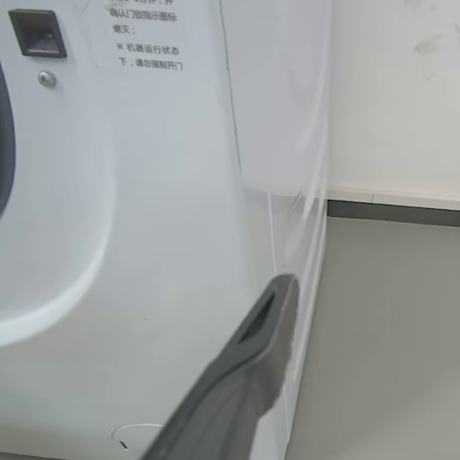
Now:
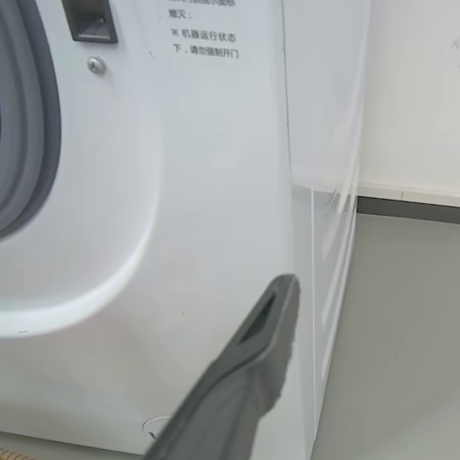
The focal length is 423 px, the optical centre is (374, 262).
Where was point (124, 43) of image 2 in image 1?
[72, 57]
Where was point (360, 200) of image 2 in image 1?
[330, 203]
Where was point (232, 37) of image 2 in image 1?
[175, 51]
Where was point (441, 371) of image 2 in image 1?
[413, 369]
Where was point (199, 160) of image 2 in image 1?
[151, 169]
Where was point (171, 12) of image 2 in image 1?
[115, 27]
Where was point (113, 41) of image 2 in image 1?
[61, 55]
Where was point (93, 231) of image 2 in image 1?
[51, 241]
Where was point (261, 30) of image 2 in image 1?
[204, 43]
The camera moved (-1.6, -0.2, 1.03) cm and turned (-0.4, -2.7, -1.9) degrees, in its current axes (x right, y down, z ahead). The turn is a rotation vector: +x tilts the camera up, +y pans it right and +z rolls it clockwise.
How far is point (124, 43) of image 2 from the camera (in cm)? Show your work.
In image 1: (72, 57)
Lens distortion: too large to triangulate
Depth ≈ 20.9 cm
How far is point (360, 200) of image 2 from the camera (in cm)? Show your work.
In image 1: (330, 203)
Lens distortion: small
With the camera's turn undone = (330, 203) rotated by (0.4, 2.7, 1.9) degrees = (352, 199)
Shift in x = 352 − 360 = -8 px, too small to triangulate
Depth ≈ 93.3 cm
